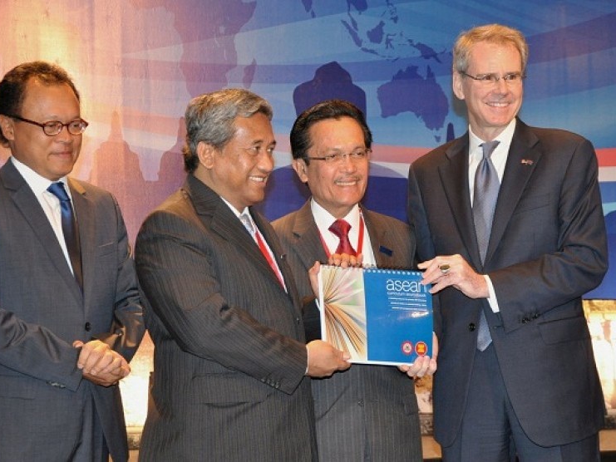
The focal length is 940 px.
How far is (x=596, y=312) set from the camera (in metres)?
5.52

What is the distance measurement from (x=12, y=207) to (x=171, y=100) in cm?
213

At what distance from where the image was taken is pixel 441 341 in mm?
3363

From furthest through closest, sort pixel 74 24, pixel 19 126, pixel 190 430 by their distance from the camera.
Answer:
pixel 74 24
pixel 19 126
pixel 190 430

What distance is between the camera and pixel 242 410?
2.74m

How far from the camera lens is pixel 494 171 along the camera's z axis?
3.35 meters

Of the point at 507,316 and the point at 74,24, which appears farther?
the point at 74,24

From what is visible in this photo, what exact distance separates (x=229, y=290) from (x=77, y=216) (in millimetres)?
746

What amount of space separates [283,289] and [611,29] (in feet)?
11.3

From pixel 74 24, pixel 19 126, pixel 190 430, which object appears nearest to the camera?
pixel 190 430

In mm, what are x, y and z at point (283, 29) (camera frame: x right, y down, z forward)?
(-135, -1127, 5233)

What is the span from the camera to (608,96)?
216 inches

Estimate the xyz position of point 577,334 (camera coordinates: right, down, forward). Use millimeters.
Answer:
(934, 359, 3257)

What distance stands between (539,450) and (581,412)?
0.67ft

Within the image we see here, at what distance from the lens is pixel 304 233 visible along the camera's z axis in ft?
11.0

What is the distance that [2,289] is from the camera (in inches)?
119

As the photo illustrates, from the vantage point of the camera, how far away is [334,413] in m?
3.16

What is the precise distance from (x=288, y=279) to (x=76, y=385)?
76 cm

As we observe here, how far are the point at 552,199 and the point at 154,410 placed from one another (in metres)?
1.52

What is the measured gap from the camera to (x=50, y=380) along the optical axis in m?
2.95

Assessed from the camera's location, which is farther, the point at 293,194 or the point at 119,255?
the point at 293,194

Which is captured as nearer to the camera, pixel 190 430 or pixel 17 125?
pixel 190 430

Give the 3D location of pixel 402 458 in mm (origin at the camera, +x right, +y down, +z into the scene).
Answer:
(320, 768, 3166)
